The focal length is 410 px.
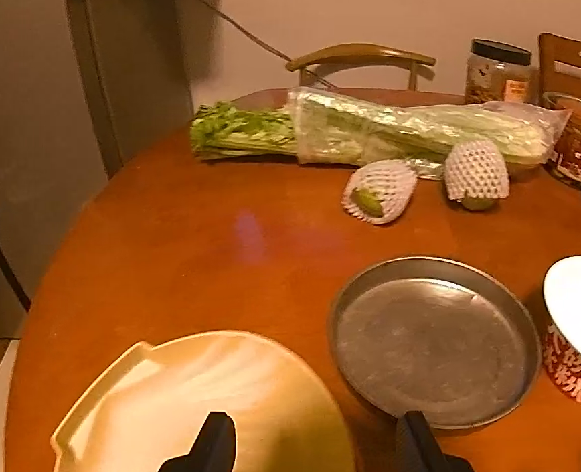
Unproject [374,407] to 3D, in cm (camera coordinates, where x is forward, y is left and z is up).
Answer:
(21.7, -4.8, -9.7)

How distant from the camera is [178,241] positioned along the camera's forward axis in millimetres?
365

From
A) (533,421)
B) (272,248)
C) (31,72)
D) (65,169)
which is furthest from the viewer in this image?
(65,169)

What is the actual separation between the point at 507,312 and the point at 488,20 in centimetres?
134.3

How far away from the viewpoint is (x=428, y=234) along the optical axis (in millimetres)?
351

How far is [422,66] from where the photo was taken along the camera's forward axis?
1.313 meters

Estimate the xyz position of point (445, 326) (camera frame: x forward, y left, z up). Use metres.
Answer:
(0.261, -0.106, -0.059)

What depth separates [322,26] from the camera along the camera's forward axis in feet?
4.138

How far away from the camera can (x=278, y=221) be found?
0.378 meters

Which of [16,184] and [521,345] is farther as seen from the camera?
[16,184]

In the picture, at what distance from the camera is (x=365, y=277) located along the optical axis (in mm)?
279

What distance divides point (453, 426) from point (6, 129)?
3.358 feet

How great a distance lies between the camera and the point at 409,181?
13.96 inches

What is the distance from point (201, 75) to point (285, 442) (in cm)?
140.3

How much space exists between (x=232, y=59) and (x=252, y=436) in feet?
4.495

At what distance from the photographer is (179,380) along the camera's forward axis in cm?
20.3

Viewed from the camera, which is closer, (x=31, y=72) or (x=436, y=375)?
(x=436, y=375)

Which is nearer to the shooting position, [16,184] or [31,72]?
[31,72]

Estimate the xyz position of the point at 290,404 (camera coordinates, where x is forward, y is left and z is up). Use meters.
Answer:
(0.186, 0.001, -0.081)

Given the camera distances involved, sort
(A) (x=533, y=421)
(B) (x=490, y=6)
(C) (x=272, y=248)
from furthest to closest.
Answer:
(B) (x=490, y=6) → (C) (x=272, y=248) → (A) (x=533, y=421)

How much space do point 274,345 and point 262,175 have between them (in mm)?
280

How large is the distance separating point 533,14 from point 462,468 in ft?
5.212

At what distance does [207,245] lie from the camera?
356 millimetres
